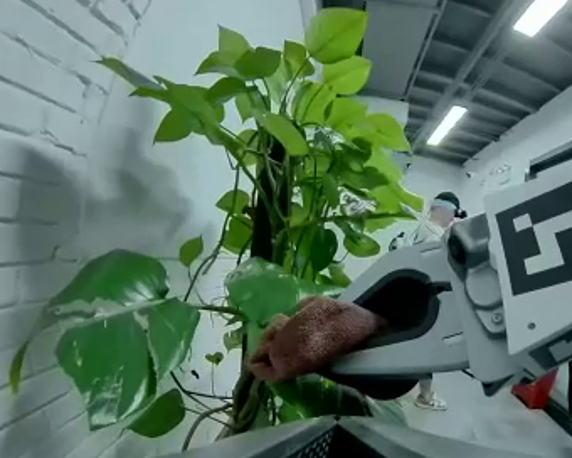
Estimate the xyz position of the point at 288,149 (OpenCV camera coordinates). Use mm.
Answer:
(2, -133, 433)

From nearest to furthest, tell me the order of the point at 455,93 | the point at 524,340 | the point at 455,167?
the point at 524,340
the point at 455,93
the point at 455,167

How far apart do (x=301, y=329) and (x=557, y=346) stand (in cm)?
13.3

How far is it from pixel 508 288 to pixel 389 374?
0.289 ft

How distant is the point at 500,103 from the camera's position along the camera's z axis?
2409 mm

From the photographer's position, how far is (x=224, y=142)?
0.38 metres

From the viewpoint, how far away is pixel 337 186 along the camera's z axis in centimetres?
40.8

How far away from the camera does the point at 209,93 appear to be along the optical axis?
0.46 metres

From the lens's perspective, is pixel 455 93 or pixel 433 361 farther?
pixel 455 93

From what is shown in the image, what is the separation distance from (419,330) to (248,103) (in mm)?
634

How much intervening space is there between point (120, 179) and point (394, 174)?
1.834 feet

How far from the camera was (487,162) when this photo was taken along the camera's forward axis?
324.4cm

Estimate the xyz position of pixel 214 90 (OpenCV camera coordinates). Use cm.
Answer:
(-13.1, -24.9, 45.1)

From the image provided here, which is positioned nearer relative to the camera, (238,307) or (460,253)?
(460,253)

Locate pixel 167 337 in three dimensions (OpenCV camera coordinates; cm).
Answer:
(-12.1, 10.0, 23.0)

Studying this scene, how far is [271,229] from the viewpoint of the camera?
1.721 feet

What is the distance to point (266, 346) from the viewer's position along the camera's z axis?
14.4 cm

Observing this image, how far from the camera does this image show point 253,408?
45.3 cm

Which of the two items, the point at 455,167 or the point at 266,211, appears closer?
the point at 266,211

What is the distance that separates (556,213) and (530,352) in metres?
0.07

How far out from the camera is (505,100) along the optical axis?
7.604ft

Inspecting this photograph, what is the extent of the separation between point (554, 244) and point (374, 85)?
308.2cm

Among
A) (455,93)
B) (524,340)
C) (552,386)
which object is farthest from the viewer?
(455,93)
